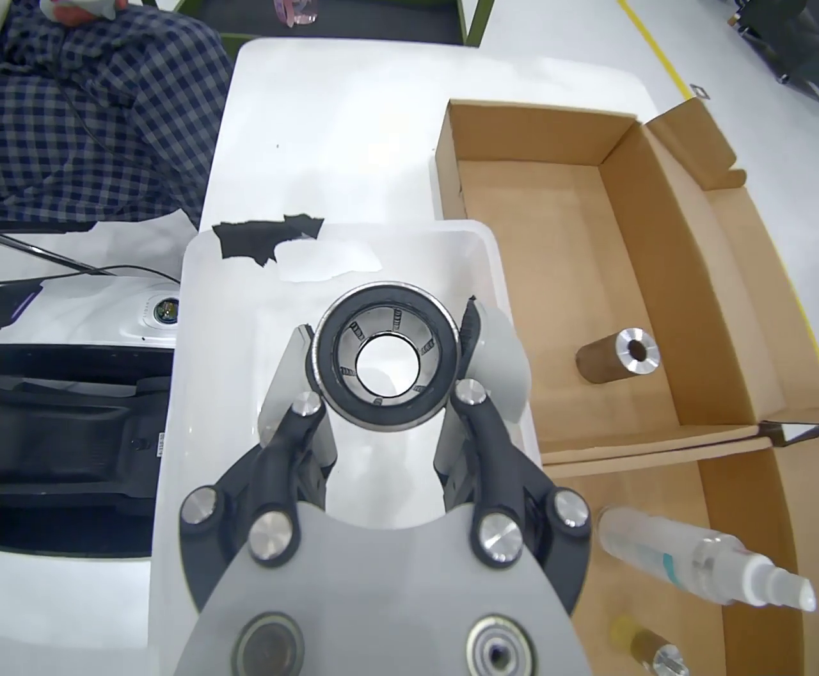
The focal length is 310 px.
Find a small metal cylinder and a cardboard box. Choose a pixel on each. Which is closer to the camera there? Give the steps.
Small metal cylinder: pixel (627, 353), depth ≈ 22.7 cm
Cardboard box: pixel (618, 221), depth ≈ 32.6 cm
Compare the depths: 22.7 < 32.6
Closer to the camera: small metal cylinder
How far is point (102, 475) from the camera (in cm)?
47.4
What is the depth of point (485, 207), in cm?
32.0
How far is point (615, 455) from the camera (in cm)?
19.1
